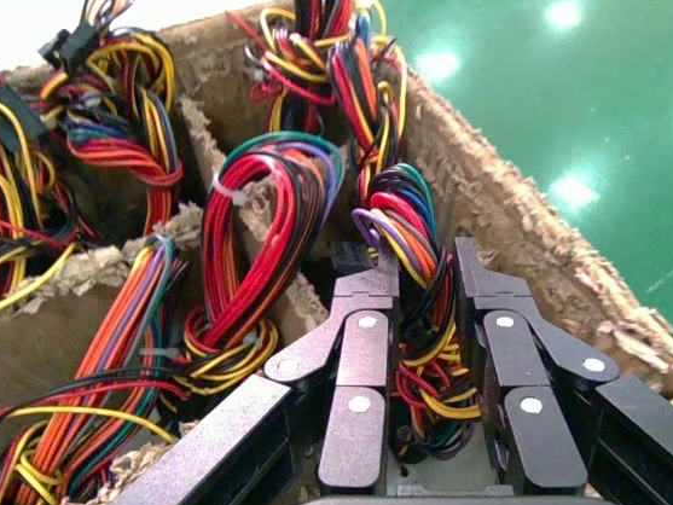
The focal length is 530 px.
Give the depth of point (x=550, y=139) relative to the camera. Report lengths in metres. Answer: 1.40
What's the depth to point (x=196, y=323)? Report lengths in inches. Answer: 9
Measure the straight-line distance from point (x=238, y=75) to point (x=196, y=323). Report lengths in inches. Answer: 5
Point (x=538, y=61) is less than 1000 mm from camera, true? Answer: Nope
